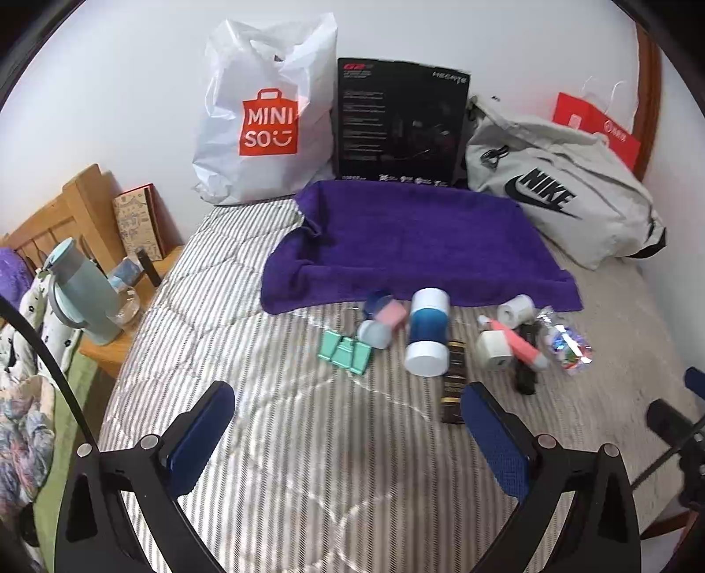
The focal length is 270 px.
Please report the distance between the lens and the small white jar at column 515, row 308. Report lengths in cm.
about 22.5 centimeters
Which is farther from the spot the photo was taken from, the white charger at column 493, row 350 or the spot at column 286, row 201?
the spot at column 286, row 201
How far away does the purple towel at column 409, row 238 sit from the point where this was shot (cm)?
about 33.0 centimeters
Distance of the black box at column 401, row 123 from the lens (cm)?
about 35.3 centimeters
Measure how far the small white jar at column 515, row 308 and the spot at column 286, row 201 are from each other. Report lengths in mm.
about 367 millimeters
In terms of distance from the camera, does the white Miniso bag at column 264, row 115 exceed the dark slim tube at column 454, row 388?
yes
